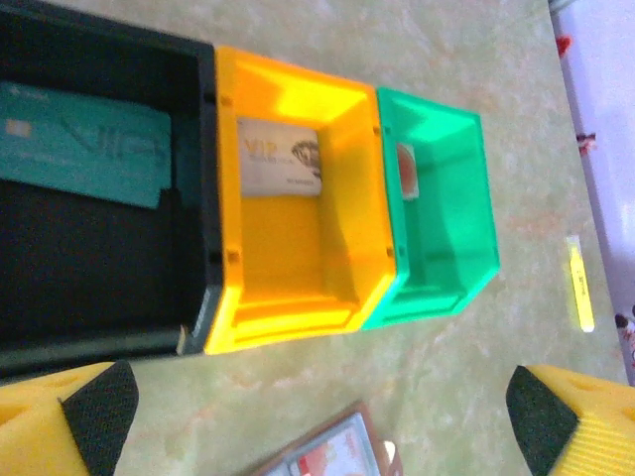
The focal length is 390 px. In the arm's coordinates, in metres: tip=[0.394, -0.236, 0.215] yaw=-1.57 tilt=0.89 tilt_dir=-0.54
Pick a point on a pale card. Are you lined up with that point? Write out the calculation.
Pale card: pixel (280, 169)
Spot straight below the gripper: (180, 336)
Offset right in the image ≈ 0.071 m
Offset up in the image ≈ 0.128 m
Image right, in the arm's axes = (cos(yaw), sin(yaw)) = (cos(-1.57), sin(-1.57)) = (0.001, -1.000)
Image up, in the arm's axes = (-sin(yaw), cos(yaw)) = (1.000, 0.001)
Move = offset right × image right + offset up × image up = 0.071 × (0.001, -1.000) + 0.128 × (1.000, 0.001) = (0.128, -0.071) m
Target = tip + move = (0.394, -0.236) + (0.128, -0.071) = (0.522, -0.307) m
Length of the move = √(0.128² + (-0.071)²) = 0.146 m
Lined up (within 0.02 m)? 0.146 ≥ 0.02, so no
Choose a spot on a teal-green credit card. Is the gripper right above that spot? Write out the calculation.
Teal-green credit card: pixel (84, 151)
Spot straight below the gripper: (180, 336)
Offset right in the image ≈ -0.061 m
Offset up in the image ≈ 0.110 m
Image right, in the arm's axes = (cos(yaw), sin(yaw)) = (cos(-1.57), sin(-1.57)) = (0.001, -1.000)
Image up, in the arm's axes = (-sin(yaw), cos(yaw)) = (1.000, 0.001)
Move = offset right × image right + offset up × image up = -0.061 × (0.001, -1.000) + 0.110 × (1.000, 0.001) = (0.110, 0.061) m
Target = tip + move = (0.394, -0.236) + (0.110, 0.061) = (0.504, -0.175) m
Length of the move = √(0.110² + 0.061²) = 0.126 m
Lined up (within 0.02 m)? 0.126 ≥ 0.02, so no
